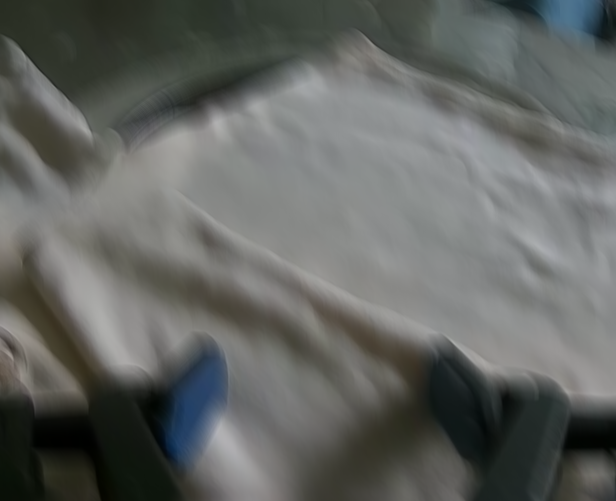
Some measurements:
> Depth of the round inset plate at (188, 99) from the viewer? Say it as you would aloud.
Three hundred sixty millimetres
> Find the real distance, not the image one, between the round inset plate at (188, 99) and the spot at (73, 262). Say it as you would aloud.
One hundred eighty-three millimetres
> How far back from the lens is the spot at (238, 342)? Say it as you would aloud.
One hundred ninety-three millimetres
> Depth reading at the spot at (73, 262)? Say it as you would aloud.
Two hundred ten millimetres
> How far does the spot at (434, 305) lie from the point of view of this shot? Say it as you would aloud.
Two hundred twelve millimetres
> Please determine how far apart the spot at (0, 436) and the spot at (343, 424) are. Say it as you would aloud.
One hundred thirteen millimetres
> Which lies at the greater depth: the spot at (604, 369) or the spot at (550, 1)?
The spot at (550, 1)
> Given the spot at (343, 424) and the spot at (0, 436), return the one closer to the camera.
The spot at (0, 436)
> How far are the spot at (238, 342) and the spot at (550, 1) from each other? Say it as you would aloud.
One thousand two hundred eighty-five millimetres
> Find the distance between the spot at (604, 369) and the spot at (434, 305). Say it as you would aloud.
Sixty-nine millimetres
